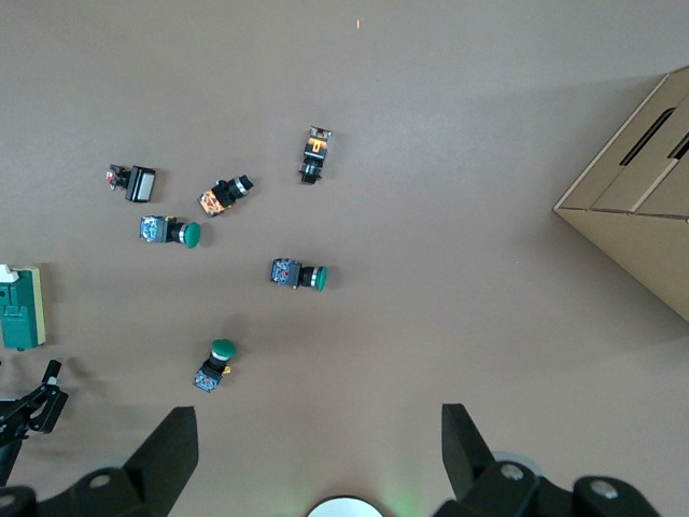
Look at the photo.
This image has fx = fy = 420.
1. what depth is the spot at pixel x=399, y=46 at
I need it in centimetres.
58.2 centimetres
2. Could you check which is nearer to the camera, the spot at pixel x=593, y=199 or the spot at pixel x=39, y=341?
the spot at pixel x=593, y=199
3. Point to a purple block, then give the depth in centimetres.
I can't spot any purple block.
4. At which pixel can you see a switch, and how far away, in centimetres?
x=22, y=307, 61.2 centimetres
